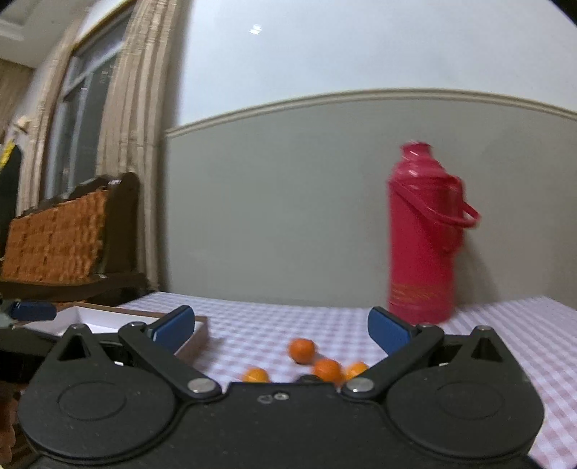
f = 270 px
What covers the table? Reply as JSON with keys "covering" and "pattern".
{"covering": "tablecloth", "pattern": "checkered"}
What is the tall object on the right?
It is a red thermos flask with a handle.
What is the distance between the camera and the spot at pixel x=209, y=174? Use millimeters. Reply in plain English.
Roughly 778 mm from the viewpoint.
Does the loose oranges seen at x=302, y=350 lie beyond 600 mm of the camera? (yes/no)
No.
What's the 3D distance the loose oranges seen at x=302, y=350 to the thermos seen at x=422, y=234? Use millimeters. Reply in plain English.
About 300 mm apart.
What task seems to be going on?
The gripper seems to be reaching toward some small orange fruits, perhaps to pick one up.
